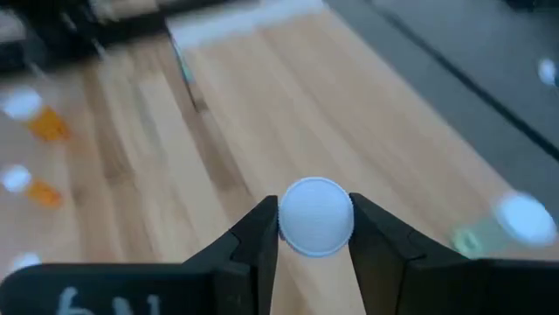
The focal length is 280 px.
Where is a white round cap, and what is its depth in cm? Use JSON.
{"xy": [525, 219], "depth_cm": 15.5}
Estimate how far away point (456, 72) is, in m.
1.78
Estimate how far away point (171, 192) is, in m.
0.39
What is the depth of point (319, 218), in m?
0.09
